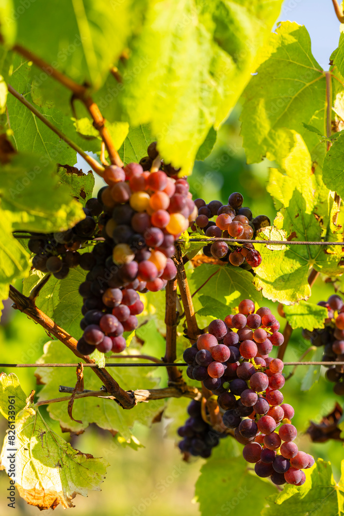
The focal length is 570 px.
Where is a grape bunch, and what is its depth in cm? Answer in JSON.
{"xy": [130, 251], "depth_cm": 37.4}
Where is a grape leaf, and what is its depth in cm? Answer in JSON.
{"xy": [285, 95], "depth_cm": 57.1}
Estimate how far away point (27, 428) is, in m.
0.480
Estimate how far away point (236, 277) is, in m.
0.534
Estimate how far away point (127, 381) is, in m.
0.628
